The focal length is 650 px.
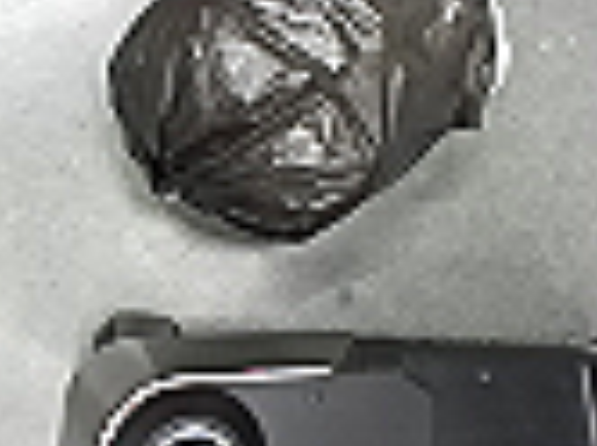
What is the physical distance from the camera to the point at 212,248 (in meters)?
0.727

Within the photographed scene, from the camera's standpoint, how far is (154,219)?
716 millimetres

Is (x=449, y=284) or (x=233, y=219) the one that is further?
(x=449, y=284)

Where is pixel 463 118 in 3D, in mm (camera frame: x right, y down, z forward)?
(173, -109, 668)

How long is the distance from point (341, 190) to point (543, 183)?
0.426 m

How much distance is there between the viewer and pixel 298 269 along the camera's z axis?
2.471 feet

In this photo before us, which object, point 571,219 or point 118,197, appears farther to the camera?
point 571,219

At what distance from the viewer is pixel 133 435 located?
0.413 metres

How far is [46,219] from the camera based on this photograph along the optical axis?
2.271 feet

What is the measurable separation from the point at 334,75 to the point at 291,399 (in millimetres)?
257

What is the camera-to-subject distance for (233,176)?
1.867 ft

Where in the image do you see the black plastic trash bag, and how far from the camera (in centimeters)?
(305, 75), 52.8 centimeters

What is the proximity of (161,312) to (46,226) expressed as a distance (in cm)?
14.6

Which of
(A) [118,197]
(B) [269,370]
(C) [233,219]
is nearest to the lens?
(B) [269,370]

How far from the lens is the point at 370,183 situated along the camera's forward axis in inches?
22.98

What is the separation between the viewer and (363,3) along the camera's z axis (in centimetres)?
53.7

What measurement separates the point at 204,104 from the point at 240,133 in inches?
1.45

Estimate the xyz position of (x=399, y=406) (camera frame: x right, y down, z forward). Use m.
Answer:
(0.073, 0.133, 0.468)
